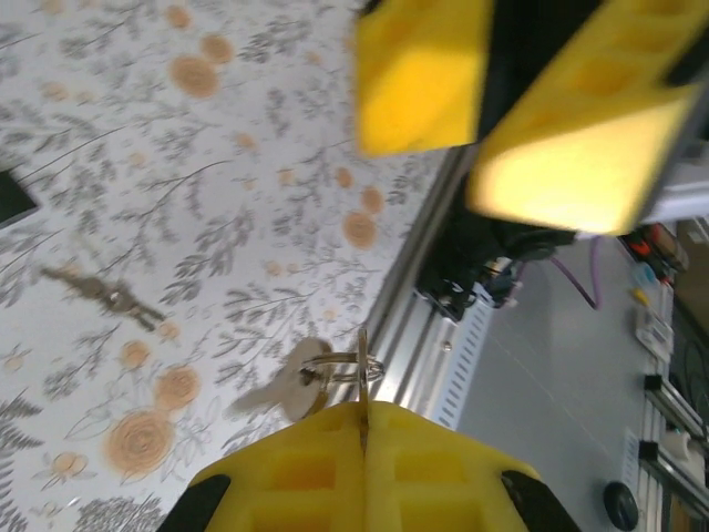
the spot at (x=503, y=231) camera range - 42.8 cm.
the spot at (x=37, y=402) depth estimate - 26.1 cm.
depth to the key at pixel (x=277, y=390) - 35.2 cm.
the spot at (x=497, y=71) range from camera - 14.2 cm.
